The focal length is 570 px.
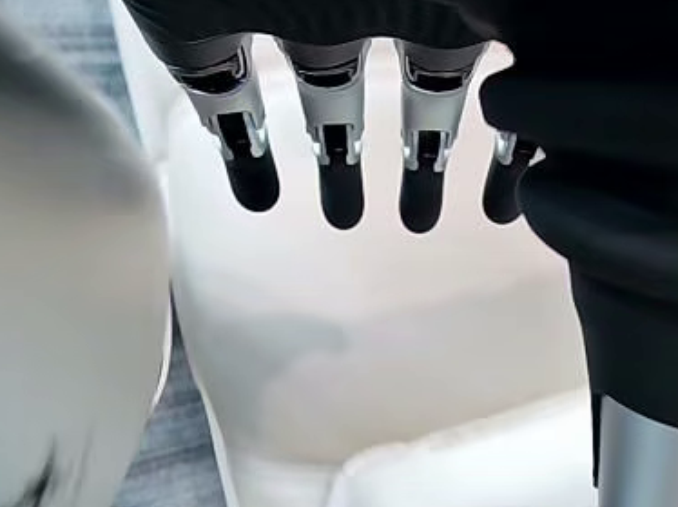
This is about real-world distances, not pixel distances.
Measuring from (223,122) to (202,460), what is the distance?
1.807ft

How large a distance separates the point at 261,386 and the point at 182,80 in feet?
0.560

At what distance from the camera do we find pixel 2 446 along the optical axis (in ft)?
0.415

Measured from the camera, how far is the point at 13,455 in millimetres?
129

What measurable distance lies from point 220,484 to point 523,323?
0.469 meters

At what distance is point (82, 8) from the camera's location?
63.2cm

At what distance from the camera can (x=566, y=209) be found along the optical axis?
0.058m

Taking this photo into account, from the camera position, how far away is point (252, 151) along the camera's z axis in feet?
0.524

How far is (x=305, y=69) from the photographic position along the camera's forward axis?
14.7 centimetres

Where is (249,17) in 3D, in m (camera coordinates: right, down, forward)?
(-0.013, -0.034, 0.089)

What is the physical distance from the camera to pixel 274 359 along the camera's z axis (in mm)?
269

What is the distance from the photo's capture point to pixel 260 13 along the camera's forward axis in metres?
0.088

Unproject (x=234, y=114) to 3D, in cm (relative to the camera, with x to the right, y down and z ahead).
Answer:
(-2.5, -3.3, 14.8)

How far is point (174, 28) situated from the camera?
0.094 m

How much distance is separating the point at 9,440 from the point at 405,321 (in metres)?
0.171

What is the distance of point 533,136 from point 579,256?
1.3cm

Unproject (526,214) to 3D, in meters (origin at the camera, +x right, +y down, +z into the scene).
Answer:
(0.021, -0.004, 0.064)
